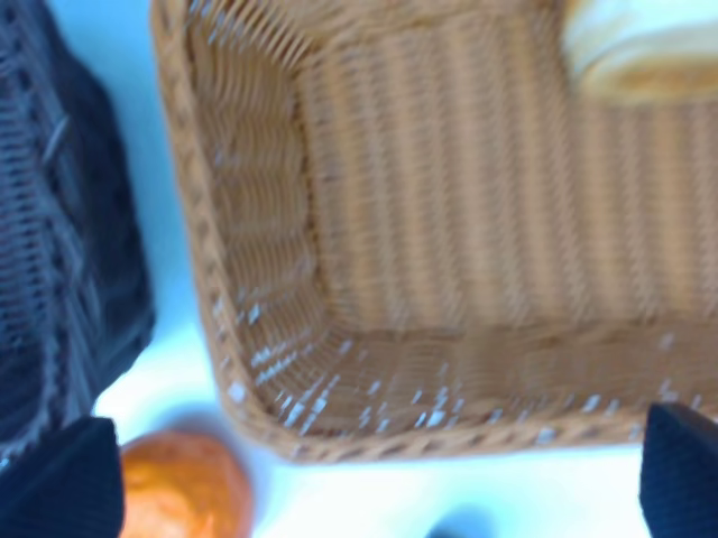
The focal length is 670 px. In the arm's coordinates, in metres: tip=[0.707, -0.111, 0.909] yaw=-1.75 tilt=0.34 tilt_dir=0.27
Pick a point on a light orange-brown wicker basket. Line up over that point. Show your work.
Light orange-brown wicker basket: pixel (457, 257)
Spot straight below the gripper: (429, 305)
Error right in the image ≈ 0.012 m
Error up in the image ≈ 0.023 m
Image right, in the arm's axes = (cos(yaw), sin(yaw)) = (cos(-1.75), sin(-1.75)) = (-0.178, -0.984)
Image up, in the arm's axes = (-sin(yaw), cos(yaw)) = (0.984, -0.178)
Move = error right * image right + error up * image up = 0.012 * (-0.178, -0.984) + 0.023 * (0.984, -0.178) = (0.020, -0.016) m
Target = tip + move = (0.707, -0.111) + (0.020, -0.016) = (0.727, -0.127) m
Distance to move = sqrt(0.020^2 + (-0.016)^2) = 0.026 m
Lined up before the move (within 0.02 m)? 0.026 >= 0.02, so no
